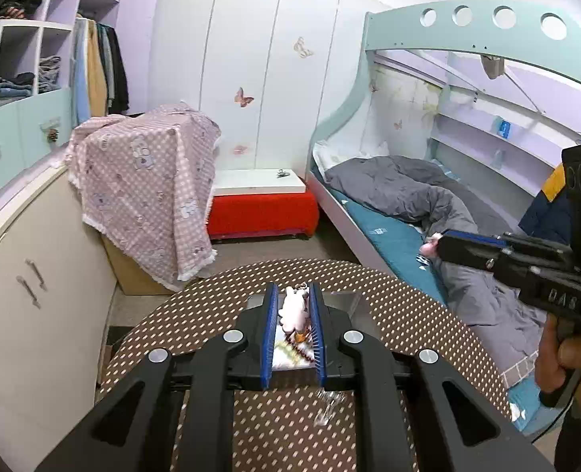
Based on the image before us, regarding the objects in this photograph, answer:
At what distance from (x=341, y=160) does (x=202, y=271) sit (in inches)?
43.50

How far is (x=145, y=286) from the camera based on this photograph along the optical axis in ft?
3.498

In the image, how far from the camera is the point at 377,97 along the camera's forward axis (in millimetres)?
1534

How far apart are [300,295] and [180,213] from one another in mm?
815

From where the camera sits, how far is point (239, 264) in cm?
141.3

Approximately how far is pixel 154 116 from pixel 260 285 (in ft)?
3.470

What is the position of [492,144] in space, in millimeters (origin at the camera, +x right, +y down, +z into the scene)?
(1425, -636, 1212)

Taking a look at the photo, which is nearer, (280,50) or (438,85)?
(280,50)

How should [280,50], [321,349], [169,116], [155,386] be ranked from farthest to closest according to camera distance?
[280,50] → [169,116] → [321,349] → [155,386]

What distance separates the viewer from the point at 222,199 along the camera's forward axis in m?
1.336

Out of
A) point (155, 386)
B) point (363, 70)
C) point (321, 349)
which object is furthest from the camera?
point (363, 70)

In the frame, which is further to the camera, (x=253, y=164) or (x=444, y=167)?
(x=444, y=167)

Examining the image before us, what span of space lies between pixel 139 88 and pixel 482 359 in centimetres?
176.3

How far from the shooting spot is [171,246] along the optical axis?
927mm

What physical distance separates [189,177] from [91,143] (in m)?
0.430

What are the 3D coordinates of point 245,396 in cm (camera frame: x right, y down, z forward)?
(-5.0, 18.0, 23.1)

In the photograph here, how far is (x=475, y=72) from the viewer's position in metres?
1.210

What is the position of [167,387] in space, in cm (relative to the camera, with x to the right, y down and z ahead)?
(-3.7, 4.6, 5.7)

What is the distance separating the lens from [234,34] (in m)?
1.078

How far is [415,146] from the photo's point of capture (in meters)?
1.839

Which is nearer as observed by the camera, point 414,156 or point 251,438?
point 251,438

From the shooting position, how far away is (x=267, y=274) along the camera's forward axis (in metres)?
0.399

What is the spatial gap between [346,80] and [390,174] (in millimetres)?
726
